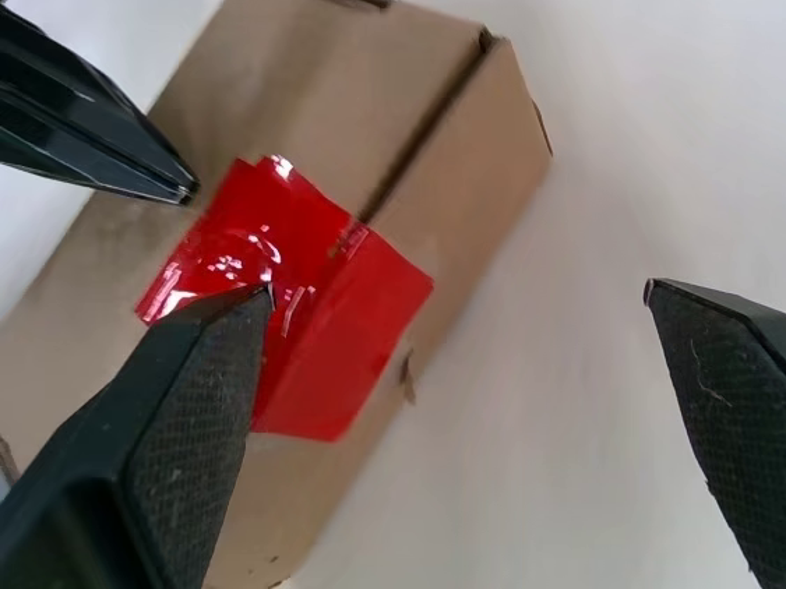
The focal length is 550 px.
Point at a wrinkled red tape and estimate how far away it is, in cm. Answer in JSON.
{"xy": [349, 295], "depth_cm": 11.6}
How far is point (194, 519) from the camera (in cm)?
6.7
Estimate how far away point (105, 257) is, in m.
0.136
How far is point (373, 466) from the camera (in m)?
0.158
